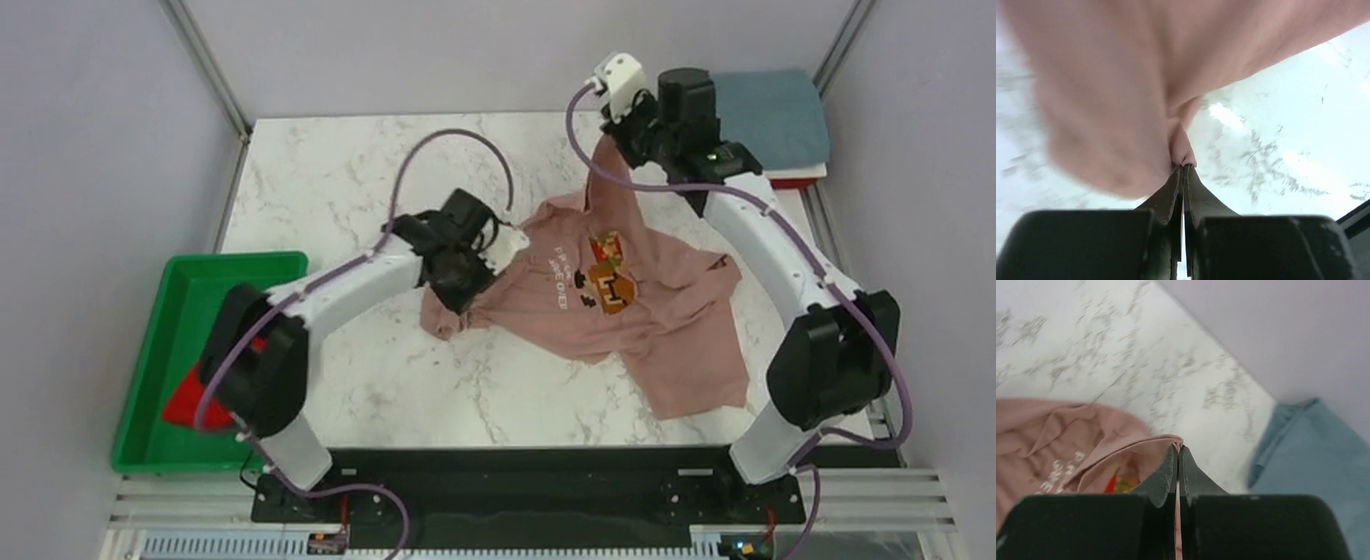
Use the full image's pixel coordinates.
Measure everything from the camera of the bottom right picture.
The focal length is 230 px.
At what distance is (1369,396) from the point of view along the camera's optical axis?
369 millimetres

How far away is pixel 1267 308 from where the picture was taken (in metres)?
0.367

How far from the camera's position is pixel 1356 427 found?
0.427 meters

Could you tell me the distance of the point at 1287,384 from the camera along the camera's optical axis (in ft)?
1.493

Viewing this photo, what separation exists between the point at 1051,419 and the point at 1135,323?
0.230 metres

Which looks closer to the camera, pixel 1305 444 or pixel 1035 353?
pixel 1035 353

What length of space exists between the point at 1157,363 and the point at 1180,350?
0.057 meters

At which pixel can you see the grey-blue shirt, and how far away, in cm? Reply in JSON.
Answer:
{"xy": [1311, 449], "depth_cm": 42.3}

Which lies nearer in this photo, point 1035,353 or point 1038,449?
point 1038,449

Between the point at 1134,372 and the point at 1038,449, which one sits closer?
the point at 1038,449

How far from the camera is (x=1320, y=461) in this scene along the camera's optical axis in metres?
0.417

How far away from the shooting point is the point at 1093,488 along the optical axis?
1.068ft

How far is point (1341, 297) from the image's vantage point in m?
0.298

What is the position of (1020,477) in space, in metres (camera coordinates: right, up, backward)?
(-0.227, -0.080, -0.317)

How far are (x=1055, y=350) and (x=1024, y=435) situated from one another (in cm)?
14.4

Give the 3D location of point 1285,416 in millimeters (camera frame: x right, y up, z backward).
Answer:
(212, 8, -465)

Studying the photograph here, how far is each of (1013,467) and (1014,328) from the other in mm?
214

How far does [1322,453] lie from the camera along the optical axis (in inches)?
16.59
